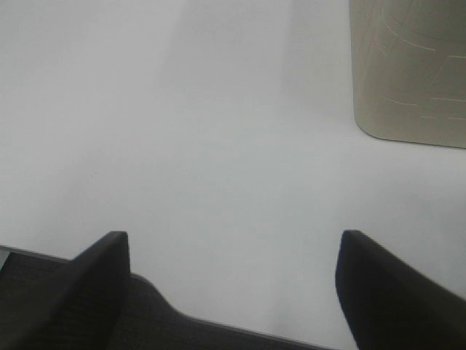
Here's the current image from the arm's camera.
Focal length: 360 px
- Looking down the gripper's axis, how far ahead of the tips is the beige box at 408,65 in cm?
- 21.8 cm
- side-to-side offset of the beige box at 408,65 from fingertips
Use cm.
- 15.4 cm to the right
